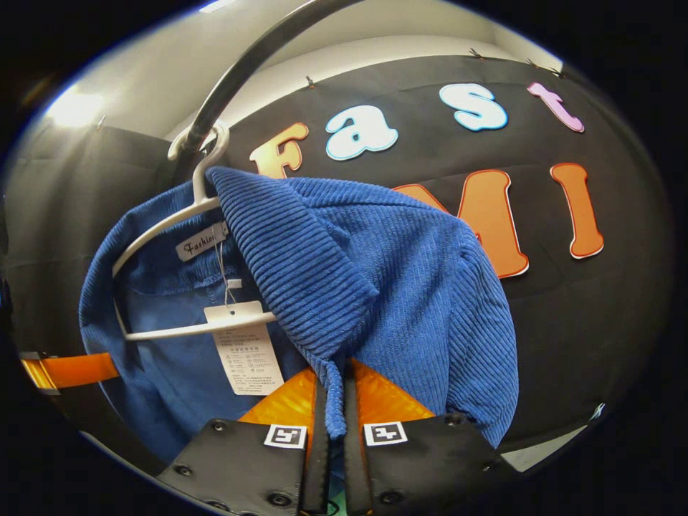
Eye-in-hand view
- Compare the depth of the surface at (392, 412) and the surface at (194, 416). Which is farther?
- the surface at (194, 416)
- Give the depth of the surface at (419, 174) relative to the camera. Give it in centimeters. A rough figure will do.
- 58 cm
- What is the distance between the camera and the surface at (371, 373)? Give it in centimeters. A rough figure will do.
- 11 cm
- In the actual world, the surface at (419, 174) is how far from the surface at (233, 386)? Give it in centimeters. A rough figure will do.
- 65 cm
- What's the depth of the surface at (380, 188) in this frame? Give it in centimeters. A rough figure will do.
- 14 cm
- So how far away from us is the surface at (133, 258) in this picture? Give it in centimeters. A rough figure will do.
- 15 cm
